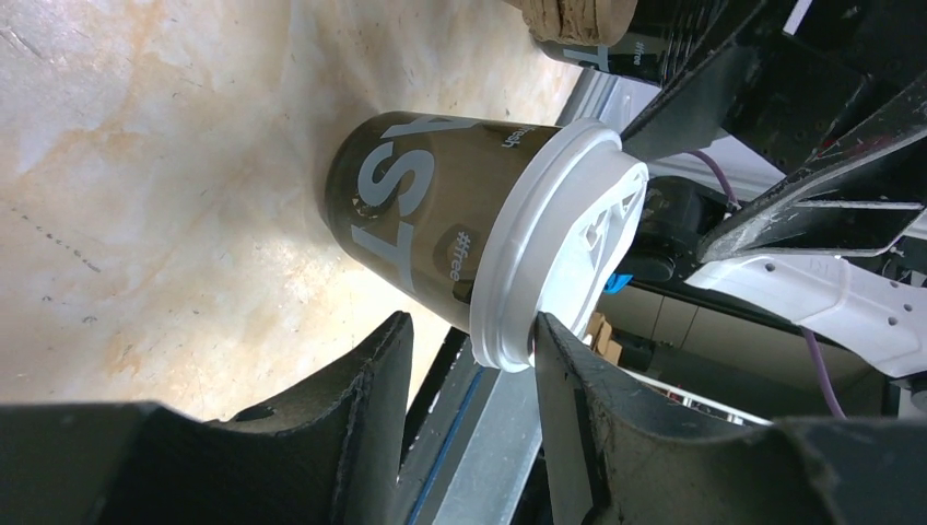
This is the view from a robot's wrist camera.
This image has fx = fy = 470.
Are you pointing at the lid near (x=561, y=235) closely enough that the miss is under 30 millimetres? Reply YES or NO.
NO

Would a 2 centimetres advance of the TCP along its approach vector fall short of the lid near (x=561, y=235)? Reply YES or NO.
NO

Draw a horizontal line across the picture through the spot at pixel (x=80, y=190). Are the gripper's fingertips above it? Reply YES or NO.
NO

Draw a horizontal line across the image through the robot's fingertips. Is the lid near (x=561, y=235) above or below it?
above

